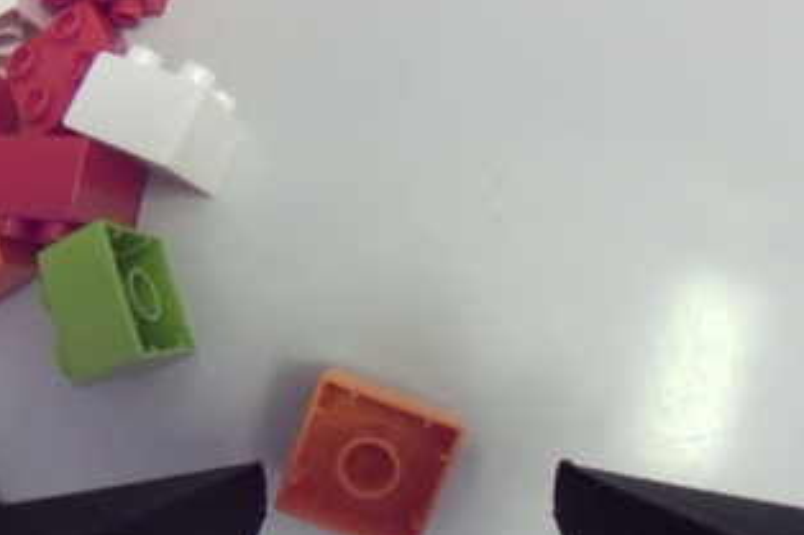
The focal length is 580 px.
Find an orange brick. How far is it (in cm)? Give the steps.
Location: (369, 459)
Edges: (297, 435), (438, 489)
Size in pixels = sqrt((438 - 297)^2 + (489 - 435)^2) = 151 px
True size ≈ 3.2 cm
Distance = focal length * true size / size in pixels = 580 * 3.2 / 151 = 12.3 cm
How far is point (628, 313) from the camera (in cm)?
13.8
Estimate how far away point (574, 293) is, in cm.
13.8
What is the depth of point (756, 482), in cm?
13.9
